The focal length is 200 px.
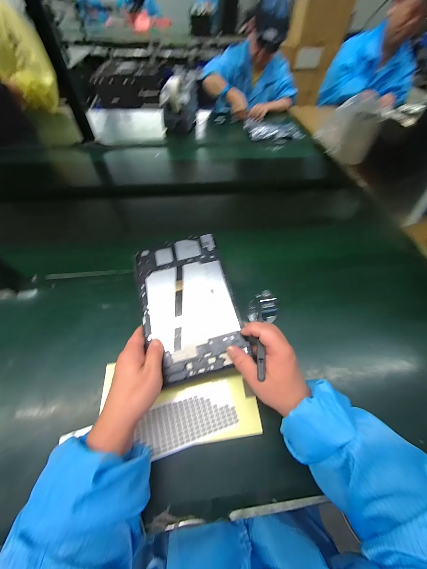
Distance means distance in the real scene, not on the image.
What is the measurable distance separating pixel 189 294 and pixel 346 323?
737mm

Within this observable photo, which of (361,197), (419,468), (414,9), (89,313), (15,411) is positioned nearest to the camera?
(419,468)

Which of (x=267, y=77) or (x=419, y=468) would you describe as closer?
(x=419, y=468)

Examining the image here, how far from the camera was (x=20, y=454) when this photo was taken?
0.276m

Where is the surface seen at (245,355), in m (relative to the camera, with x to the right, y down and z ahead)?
(0.044, 0.099, 0.279)

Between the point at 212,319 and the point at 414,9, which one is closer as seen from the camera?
the point at 212,319

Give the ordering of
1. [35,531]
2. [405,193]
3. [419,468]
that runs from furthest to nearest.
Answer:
[405,193]
[419,468]
[35,531]

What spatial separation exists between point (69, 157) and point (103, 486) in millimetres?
1349

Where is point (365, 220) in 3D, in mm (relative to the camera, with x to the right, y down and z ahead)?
(503, -214, 666)

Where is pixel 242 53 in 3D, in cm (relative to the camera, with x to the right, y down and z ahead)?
(12.6, -102.0, 88.7)

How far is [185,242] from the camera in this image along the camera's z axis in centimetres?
37.9

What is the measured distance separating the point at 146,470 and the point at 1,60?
1528 mm

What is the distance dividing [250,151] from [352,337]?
0.892 metres

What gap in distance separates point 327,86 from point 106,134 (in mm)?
1090

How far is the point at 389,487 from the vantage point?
7.98 inches

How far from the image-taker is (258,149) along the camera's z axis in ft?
2.904

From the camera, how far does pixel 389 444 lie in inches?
8.97

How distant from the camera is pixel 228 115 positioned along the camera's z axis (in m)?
0.930

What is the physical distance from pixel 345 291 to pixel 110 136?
1.152m

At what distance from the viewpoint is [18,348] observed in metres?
0.349

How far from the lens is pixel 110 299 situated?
1.326ft

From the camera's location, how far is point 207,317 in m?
0.324
